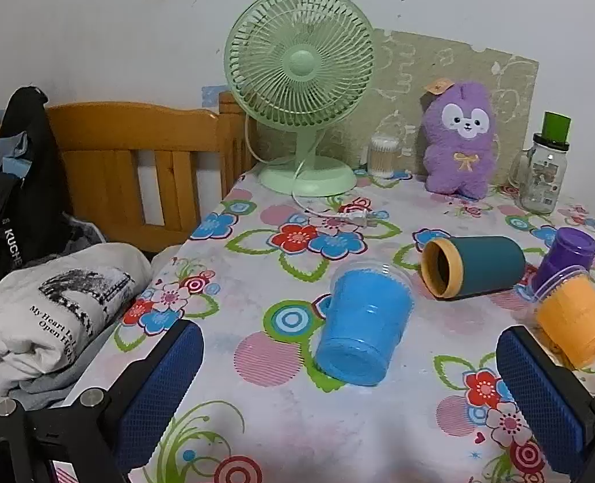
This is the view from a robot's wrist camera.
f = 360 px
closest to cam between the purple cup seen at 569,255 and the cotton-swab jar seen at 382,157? The purple cup.
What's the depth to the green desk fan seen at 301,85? About 44.1 cm.
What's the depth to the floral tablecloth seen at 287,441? About 21.0 cm.
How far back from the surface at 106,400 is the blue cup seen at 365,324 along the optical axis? About 16.8 cm.
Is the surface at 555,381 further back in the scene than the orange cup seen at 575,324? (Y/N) N.
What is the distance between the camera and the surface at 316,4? About 39.9 cm.
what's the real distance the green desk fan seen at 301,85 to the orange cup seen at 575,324 About 42.4 cm.
